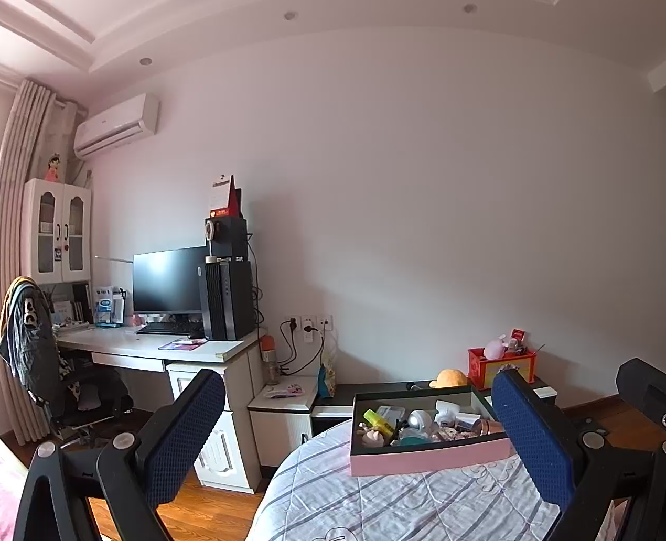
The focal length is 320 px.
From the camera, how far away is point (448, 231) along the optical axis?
5.376ft

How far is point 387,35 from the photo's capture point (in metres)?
1.672

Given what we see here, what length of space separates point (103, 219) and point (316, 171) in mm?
1646

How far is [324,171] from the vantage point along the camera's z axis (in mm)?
1722

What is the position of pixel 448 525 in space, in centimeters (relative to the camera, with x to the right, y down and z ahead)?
(14.8, 34.4, 31.3)

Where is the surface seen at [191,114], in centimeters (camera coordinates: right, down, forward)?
(-96.2, -104.6, 183.9)

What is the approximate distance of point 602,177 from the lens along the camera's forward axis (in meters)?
1.497

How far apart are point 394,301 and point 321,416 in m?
0.702

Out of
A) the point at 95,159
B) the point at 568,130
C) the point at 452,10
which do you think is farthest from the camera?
the point at 95,159

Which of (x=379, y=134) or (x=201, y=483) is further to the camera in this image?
(x=379, y=134)

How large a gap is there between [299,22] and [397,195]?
4.300ft

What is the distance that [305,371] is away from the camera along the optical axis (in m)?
1.705

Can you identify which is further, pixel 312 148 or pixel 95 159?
pixel 95 159

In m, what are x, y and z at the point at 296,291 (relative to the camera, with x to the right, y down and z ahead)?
(-0.200, 0.111, 1.735)

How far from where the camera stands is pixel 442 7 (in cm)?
139.9

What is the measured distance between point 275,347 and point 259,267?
1.479 ft

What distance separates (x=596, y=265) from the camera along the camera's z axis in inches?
59.34

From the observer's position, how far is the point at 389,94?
1.680 m

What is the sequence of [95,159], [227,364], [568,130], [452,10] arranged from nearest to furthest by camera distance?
[227,364] → [452,10] → [568,130] → [95,159]

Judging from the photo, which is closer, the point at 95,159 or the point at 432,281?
the point at 432,281

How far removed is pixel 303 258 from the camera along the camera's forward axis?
1731 mm

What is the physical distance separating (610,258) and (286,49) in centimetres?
250.1

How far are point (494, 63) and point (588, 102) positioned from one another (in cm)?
76.3
